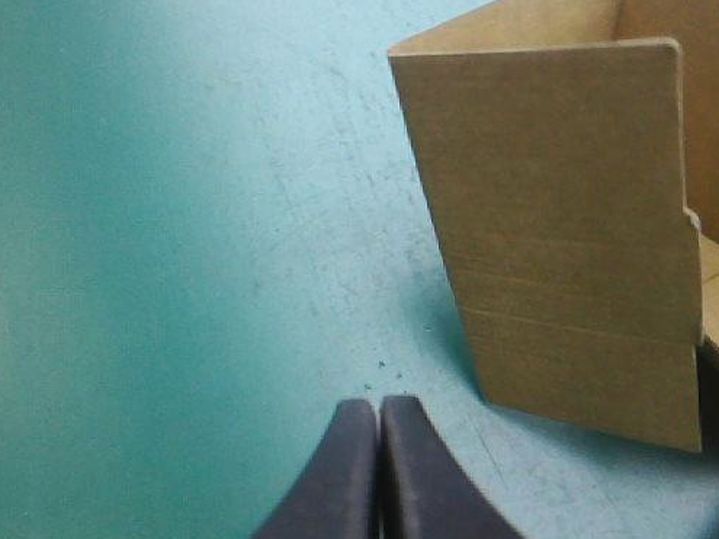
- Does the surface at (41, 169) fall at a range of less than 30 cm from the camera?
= no
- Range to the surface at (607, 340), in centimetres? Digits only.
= 27.7
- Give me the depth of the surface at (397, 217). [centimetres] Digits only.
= 39.4
